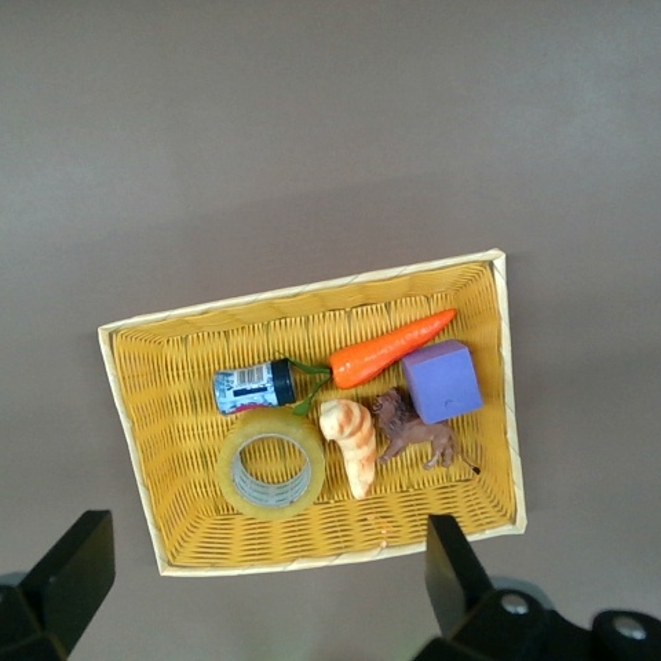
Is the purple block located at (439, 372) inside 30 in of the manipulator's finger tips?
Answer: yes
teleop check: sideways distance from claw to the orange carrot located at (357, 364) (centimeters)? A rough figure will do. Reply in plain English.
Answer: Relative to the jaws, the side-to-side position of the orange carrot located at (357, 364) is 6 cm to the right.
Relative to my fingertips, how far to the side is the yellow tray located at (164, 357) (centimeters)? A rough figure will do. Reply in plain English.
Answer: The left/right displacement of the yellow tray located at (164, 357) relative to the tool tip is 14 cm to the left.
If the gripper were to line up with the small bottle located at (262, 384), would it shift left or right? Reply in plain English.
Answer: The small bottle located at (262, 384) lies to the gripper's left.
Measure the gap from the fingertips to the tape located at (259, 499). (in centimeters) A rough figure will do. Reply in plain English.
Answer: The distance separating the tape located at (259, 499) from the fingertips is 42 cm.
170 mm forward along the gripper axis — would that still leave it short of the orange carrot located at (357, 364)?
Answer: yes
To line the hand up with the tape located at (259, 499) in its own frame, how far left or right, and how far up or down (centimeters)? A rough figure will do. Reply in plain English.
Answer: To center the tape located at (259, 499) on the tool axis, the gripper moves 4 cm to the left and 16 cm down.
